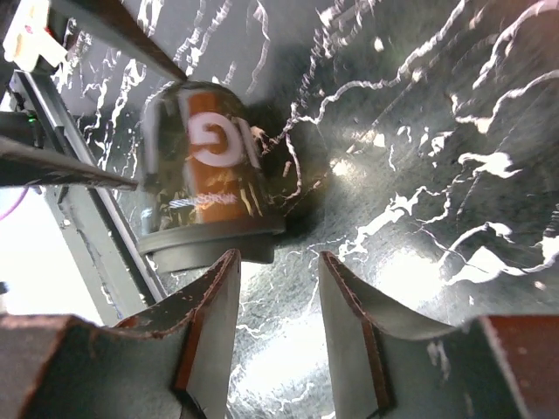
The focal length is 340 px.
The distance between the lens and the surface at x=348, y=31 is 18.5 cm.
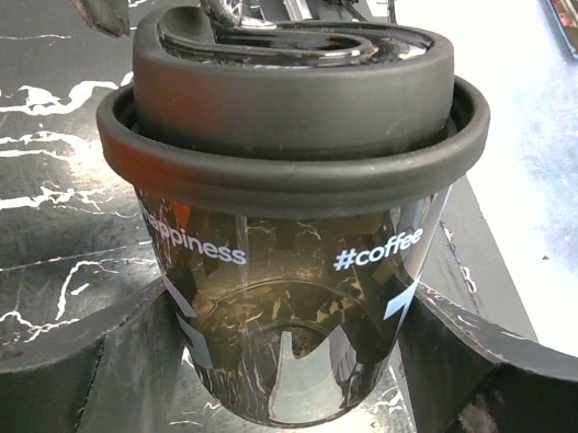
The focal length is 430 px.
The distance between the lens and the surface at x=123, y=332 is 8.9 cm.
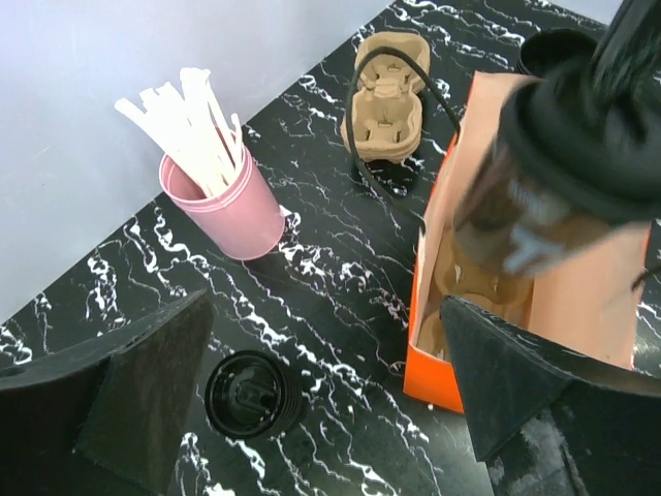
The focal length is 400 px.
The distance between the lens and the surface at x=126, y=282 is 58.7 cm.
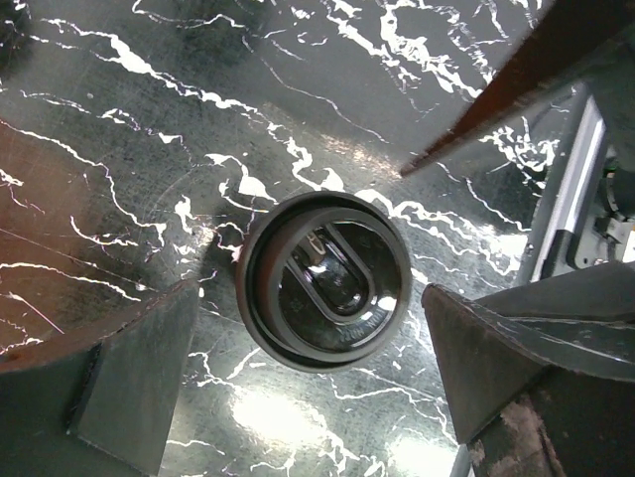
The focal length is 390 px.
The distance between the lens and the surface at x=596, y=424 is 6.0 cm.
